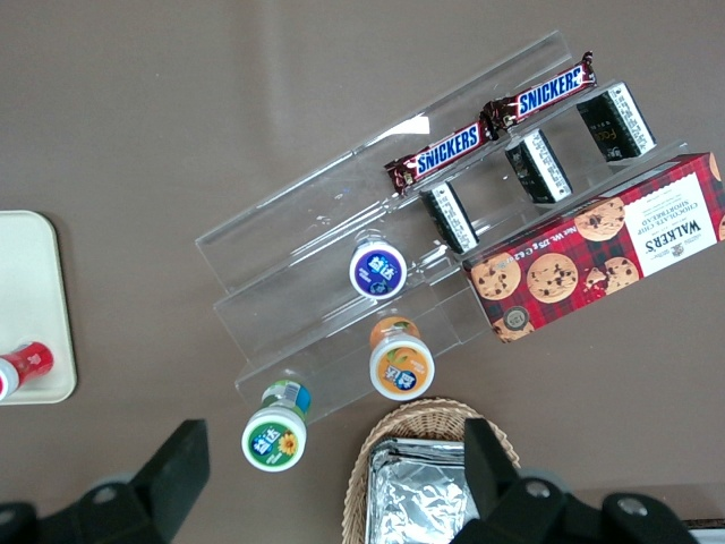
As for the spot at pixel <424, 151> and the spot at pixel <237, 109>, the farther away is the spot at pixel <237, 109>.
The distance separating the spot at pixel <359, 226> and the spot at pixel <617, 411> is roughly 44 cm.
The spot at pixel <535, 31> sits 54 cm from the camera.
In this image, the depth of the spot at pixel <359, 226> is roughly 57 cm.
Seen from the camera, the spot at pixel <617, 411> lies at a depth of 62 cm.
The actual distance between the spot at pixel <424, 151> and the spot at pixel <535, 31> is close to 24 cm.
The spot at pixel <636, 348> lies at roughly 61 cm from the camera.
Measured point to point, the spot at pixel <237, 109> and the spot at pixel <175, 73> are 8 cm apart.
